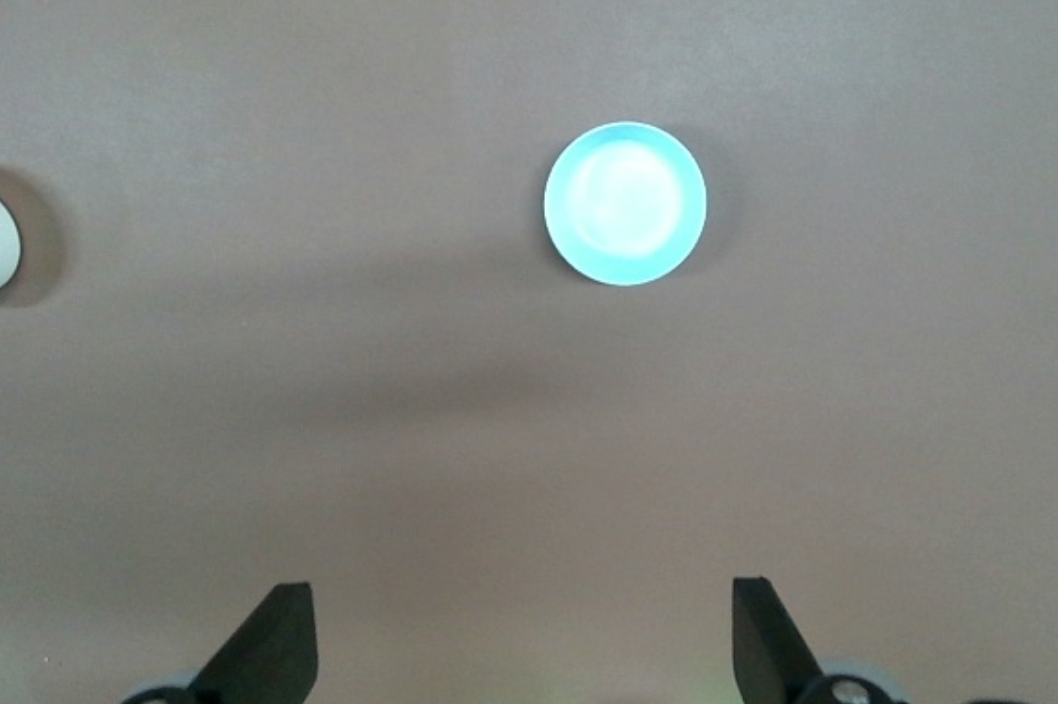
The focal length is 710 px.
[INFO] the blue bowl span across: 12.6 cm
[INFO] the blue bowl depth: 56.2 cm
